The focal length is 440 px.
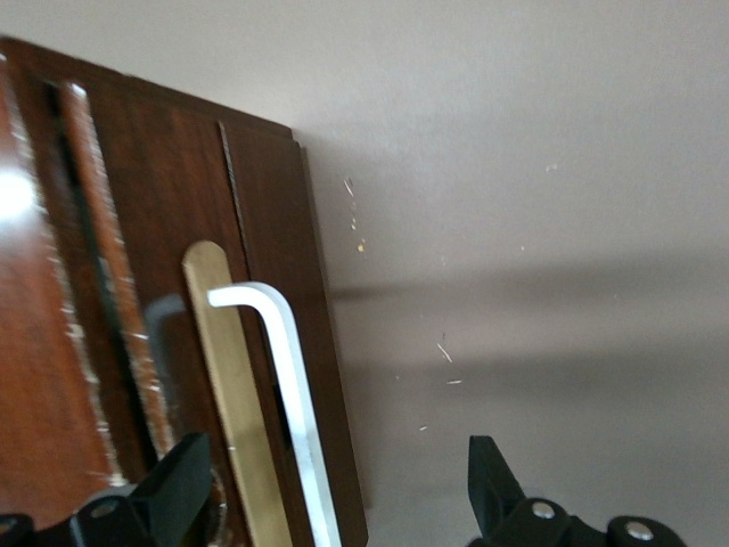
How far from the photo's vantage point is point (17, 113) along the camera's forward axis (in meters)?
0.130

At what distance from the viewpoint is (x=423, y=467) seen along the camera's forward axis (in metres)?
0.355

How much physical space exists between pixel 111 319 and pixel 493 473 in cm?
13.2

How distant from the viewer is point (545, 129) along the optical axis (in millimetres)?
285

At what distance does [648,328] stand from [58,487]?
0.331m

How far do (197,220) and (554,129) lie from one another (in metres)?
0.227

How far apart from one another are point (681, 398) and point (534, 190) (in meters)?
0.173

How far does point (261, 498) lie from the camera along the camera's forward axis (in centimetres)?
19.6

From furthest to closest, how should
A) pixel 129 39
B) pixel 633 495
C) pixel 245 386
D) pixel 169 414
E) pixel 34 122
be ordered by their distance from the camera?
pixel 129 39
pixel 633 495
pixel 245 386
pixel 169 414
pixel 34 122

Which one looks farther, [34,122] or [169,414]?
[169,414]

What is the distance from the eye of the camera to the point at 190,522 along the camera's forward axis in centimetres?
13.5

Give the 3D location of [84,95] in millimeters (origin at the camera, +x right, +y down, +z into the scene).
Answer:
(-93, -60, 143)

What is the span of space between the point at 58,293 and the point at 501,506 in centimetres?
14.5

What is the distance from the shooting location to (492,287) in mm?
313

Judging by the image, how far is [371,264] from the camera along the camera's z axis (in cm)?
33.1

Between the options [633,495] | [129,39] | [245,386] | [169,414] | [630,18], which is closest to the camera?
[169,414]

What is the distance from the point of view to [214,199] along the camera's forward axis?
0.660 feet

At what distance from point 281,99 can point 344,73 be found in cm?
5.0

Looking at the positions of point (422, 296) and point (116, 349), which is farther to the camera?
point (422, 296)

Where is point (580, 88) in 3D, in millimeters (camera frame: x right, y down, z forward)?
(133, -120, 275)

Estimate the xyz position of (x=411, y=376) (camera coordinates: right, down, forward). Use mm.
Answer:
(34, 76, 342)

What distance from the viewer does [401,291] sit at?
33.0cm

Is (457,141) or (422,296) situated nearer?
(457,141)
